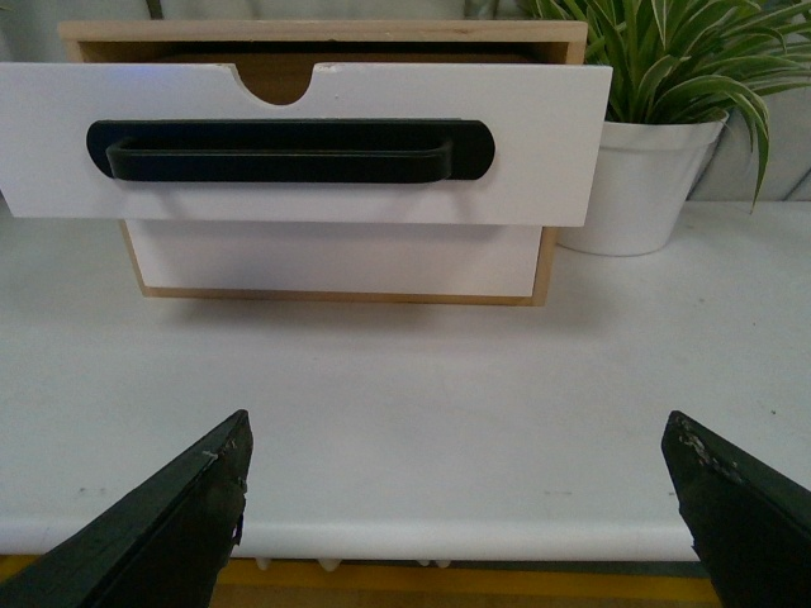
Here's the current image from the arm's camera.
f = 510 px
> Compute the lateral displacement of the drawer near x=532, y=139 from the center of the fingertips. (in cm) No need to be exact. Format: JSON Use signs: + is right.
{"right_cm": 5}
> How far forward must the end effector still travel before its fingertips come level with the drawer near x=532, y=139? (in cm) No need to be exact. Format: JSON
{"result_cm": 18}
